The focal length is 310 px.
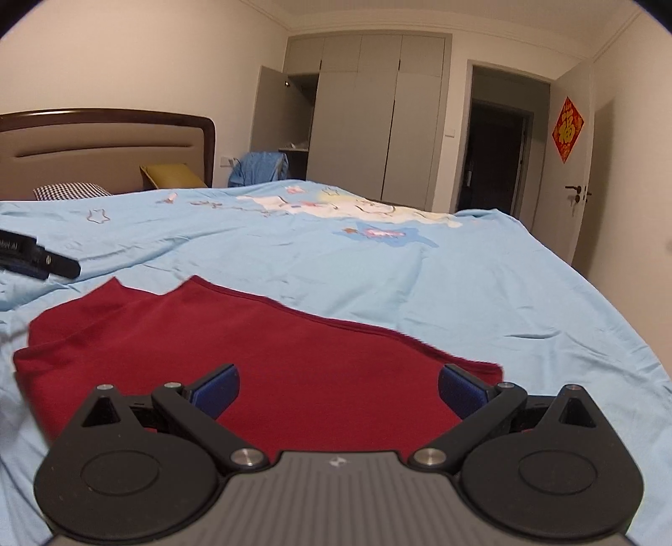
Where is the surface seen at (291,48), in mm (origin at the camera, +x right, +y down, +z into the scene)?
(-531, -2664, 2970)

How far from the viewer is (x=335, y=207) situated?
130.5 cm

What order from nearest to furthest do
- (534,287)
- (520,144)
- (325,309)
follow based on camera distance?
(325,309)
(534,287)
(520,144)

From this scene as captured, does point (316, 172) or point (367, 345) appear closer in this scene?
point (367, 345)

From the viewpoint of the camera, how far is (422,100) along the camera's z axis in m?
2.617

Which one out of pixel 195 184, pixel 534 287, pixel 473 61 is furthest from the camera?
pixel 473 61

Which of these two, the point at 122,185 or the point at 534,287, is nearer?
the point at 534,287

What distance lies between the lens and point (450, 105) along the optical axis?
2.534 metres

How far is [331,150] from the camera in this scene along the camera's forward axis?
3.078 metres

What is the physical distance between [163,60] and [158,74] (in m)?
0.132

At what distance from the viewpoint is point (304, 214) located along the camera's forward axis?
105.9 cm

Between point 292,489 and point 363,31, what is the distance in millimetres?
3709

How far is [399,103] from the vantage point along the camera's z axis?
106.43 inches

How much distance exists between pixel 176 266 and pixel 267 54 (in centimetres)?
334.7

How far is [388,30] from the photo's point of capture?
2516 mm

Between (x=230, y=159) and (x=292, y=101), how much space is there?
121.1 cm

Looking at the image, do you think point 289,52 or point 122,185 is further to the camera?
point 289,52

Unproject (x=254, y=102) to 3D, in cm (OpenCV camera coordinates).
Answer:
(-84.7, -180.0, 285.3)

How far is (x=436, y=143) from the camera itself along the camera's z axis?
2685 mm

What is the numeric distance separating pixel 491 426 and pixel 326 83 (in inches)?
139.69

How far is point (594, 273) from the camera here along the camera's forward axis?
5.969ft

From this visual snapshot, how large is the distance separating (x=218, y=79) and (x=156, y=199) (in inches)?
79.04

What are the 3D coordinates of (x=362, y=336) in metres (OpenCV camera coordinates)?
(0.025, 0.062, 0.298)
